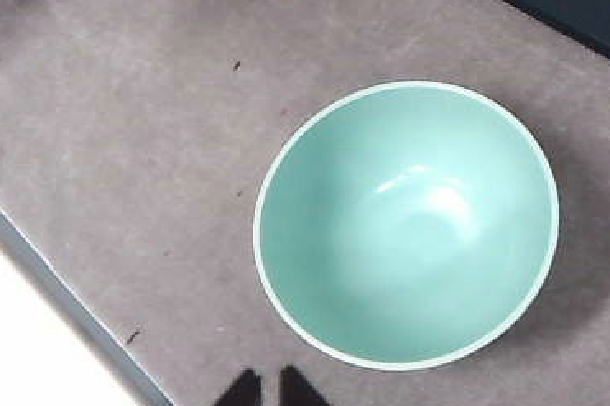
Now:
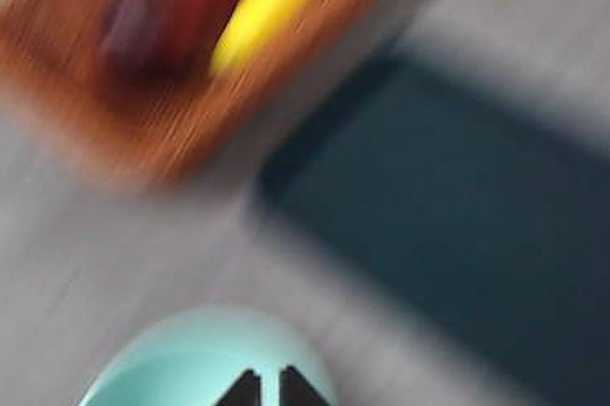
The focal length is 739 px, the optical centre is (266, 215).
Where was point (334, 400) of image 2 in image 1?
[544, 172]
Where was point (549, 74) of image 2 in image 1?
out of view
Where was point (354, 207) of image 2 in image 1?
out of view
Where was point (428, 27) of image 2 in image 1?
out of view
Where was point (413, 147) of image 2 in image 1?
out of view
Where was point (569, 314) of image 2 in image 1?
out of view
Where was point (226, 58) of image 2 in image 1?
out of view
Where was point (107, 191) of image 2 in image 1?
out of view
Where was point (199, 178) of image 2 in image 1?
out of view
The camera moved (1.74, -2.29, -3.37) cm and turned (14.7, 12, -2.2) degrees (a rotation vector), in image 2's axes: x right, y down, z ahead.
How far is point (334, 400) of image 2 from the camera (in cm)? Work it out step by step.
In image 1: (544, 172)
Lens distortion: small
Without the rotation = (544, 172) rotated by (-14.7, -12, 2.2) degrees = (379, 369)
Disparity in x = 379 − 334 = 45 px
Pixels from centre = 379 − 266 = 113 px
Depth = (focal length × move right − pixels from centre × move ahead) ÷ disparity = (739 × 1.74 − 113 × (-3.37)) ÷ 45 = (1285.86 − (-380.81)) ÷ 45 = 1666.67 ÷ 45 = 37.0 cm
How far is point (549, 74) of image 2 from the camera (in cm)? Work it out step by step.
In image 1: out of view, so can't triangulate
Depth by eye ≈ 47.9 cm
